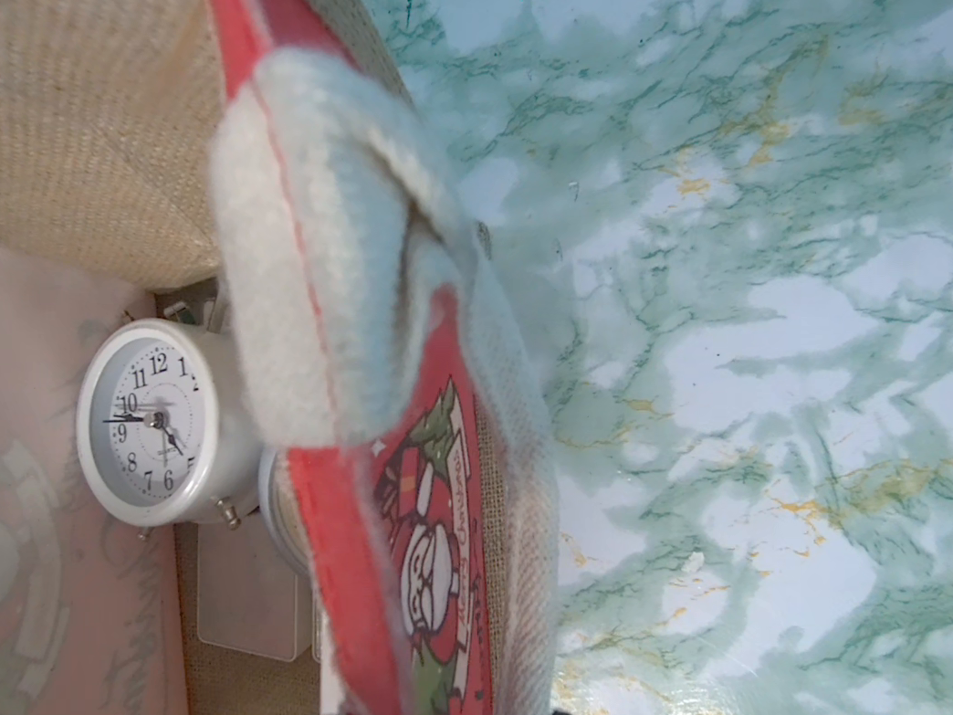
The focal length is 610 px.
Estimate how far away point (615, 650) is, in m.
0.283
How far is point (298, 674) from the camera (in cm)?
30.9
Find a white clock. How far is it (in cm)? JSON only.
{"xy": [169, 446], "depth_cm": 25.3}
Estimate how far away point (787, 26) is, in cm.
27.0
